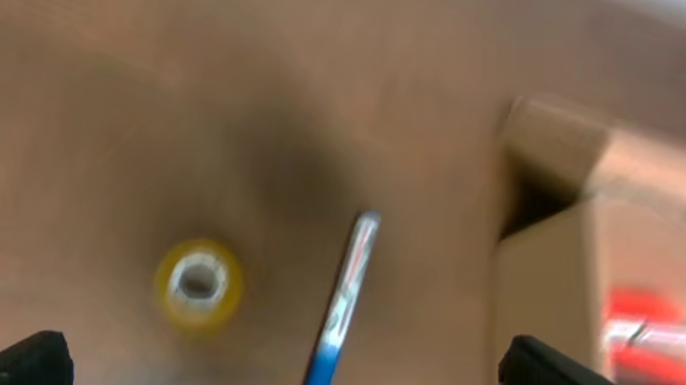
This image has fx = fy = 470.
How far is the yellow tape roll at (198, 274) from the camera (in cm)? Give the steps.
True size ≈ 6.1 cm
Opposite edges: (199, 239), (199, 329)
Size in pixels = 329 − 239 = 90 px
Distance from the camera = focal length × true size ÷ size in pixels = 470 × 6.1 ÷ 90 = 31.9 cm
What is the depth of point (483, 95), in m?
0.424
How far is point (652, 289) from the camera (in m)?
0.349
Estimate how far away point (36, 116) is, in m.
0.338
